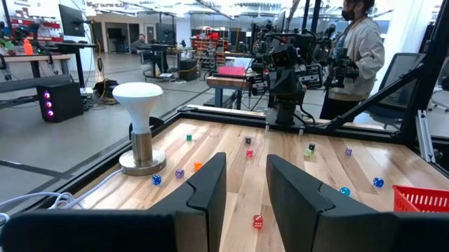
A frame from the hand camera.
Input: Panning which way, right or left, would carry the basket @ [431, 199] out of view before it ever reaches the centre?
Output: left
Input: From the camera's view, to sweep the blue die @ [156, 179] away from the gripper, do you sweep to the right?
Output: no
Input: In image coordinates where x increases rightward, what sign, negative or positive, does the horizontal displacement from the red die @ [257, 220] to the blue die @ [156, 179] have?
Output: negative
